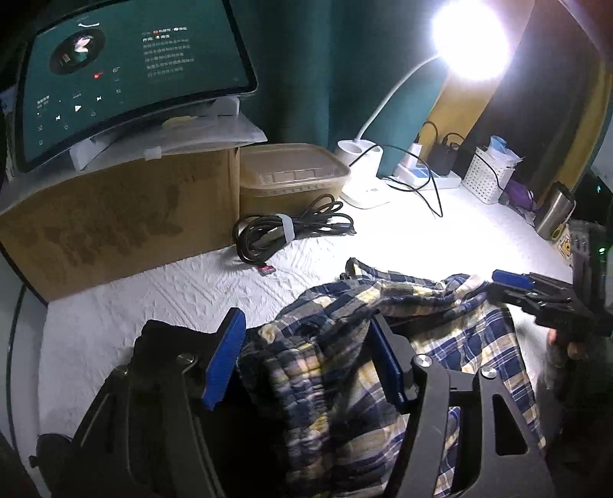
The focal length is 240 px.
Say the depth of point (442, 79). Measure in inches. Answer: 9.0 inches
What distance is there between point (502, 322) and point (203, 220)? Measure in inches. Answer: 12.4 inches
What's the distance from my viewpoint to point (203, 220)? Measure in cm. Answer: 20.2 centimetres
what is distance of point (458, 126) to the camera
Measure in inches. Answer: 15.1 inches
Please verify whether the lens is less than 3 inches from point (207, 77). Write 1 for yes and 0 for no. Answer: 0
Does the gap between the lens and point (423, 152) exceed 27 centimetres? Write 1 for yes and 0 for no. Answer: 1
